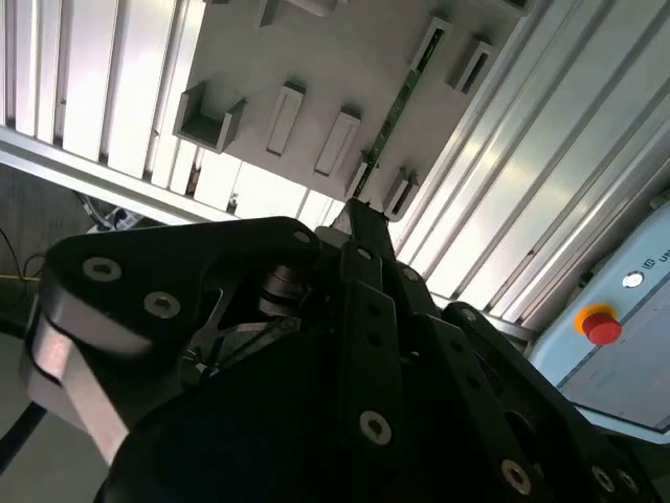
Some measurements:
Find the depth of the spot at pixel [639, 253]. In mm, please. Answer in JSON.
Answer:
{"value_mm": 344}
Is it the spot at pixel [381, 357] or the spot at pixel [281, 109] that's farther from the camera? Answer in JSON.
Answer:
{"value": "spot at pixel [281, 109]"}
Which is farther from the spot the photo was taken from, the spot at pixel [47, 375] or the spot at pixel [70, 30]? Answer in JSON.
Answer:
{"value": "spot at pixel [70, 30]"}
